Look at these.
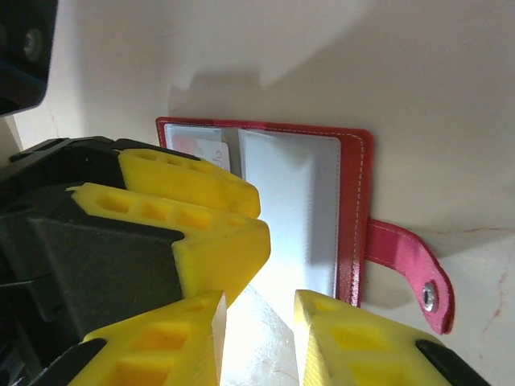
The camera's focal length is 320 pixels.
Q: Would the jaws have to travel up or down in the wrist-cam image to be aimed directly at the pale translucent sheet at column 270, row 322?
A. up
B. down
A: B. down
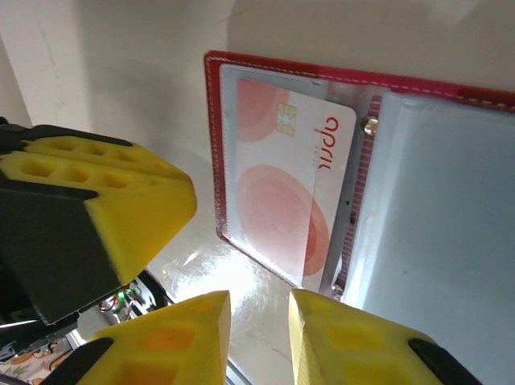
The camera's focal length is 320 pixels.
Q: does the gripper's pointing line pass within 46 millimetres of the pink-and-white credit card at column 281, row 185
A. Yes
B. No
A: A. Yes
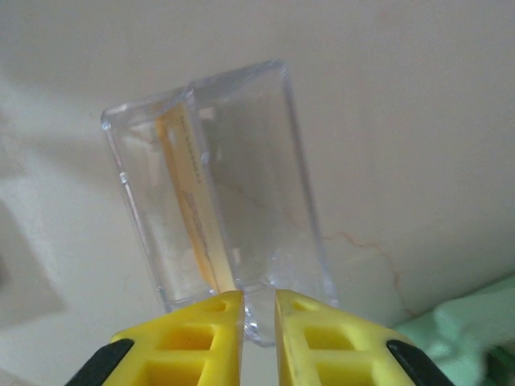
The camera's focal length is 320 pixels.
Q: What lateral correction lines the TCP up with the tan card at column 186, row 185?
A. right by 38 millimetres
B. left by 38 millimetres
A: B. left by 38 millimetres
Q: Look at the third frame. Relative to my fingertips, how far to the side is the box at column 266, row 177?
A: right by 3 millimetres
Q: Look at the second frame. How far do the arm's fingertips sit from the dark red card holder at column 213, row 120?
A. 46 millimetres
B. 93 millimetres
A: B. 93 millimetres
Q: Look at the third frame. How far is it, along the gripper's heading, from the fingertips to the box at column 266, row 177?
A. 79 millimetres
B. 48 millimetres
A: A. 79 millimetres
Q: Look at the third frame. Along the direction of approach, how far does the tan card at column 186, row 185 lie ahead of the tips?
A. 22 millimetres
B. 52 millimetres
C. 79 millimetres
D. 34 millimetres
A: C. 79 millimetres
